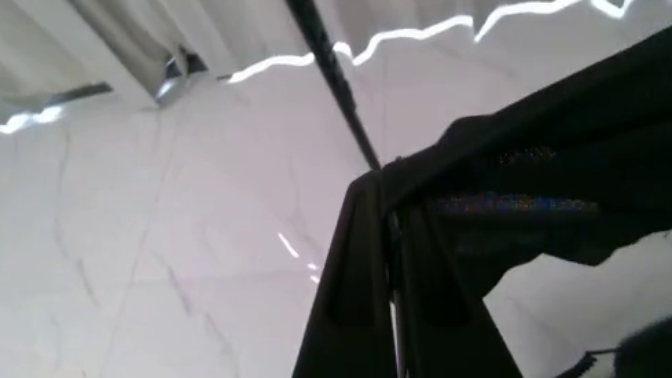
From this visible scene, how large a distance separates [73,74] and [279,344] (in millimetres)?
1410

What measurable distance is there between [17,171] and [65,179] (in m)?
0.29

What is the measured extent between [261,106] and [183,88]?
390 mm

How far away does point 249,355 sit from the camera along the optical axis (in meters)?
1.14

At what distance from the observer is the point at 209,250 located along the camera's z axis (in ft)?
4.42

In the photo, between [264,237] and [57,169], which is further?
[57,169]

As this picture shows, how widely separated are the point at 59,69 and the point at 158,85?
1.293 ft

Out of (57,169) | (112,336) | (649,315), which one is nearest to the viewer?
(649,315)

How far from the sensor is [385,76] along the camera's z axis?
1.50 meters

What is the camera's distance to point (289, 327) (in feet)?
3.77

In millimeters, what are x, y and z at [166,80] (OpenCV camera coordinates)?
(-669, -432, 1794)

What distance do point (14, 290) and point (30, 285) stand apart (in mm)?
66

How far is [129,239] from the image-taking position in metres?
1.46

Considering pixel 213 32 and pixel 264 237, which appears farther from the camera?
pixel 213 32

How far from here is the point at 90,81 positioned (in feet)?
6.01

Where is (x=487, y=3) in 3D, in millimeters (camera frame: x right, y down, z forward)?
(484, -592, 1425)

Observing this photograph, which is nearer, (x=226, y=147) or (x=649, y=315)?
(x=649, y=315)

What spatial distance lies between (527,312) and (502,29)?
0.92m

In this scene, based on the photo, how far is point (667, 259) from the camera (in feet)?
3.13

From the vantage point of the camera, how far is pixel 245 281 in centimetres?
125.7

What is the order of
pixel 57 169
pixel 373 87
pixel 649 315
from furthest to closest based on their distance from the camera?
pixel 57 169 → pixel 373 87 → pixel 649 315

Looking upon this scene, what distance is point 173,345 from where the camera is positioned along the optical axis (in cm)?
121.8

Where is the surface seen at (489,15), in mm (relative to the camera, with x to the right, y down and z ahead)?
(504, -565, 1457)
